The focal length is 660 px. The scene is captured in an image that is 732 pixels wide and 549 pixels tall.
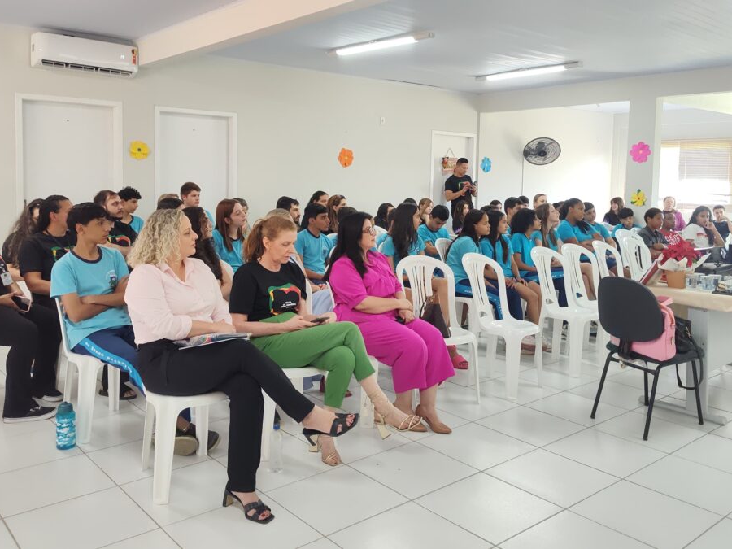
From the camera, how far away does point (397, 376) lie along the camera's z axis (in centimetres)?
325

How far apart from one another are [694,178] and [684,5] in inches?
300

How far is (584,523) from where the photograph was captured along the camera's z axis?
243cm

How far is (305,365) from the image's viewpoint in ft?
9.61

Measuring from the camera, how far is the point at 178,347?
258 cm

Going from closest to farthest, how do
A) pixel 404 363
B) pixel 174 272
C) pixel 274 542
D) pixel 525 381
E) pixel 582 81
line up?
pixel 274 542 → pixel 174 272 → pixel 404 363 → pixel 525 381 → pixel 582 81

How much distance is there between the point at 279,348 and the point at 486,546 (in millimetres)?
1173

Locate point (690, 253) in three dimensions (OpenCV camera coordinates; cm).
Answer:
(184, -12, 374)

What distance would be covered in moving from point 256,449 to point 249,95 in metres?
5.61

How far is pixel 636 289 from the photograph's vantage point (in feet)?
10.8

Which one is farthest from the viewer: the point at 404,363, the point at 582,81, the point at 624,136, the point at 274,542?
the point at 624,136

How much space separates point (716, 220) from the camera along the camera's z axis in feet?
28.6

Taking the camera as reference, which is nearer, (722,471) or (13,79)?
(722,471)

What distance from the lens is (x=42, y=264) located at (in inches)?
140

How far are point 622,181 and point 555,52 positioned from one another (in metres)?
6.67

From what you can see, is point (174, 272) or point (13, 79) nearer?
point (174, 272)

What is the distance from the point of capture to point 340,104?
8.22 metres

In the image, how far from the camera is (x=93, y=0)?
4.91m

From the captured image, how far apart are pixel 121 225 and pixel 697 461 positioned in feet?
13.1

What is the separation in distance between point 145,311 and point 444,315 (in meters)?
2.11

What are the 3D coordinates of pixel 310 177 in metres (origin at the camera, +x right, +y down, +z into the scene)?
(-0.67, -1.16, 7.97)

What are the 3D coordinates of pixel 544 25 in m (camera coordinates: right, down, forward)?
(1.55, -2.16, 5.72)

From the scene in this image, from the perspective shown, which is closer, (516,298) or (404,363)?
(404,363)
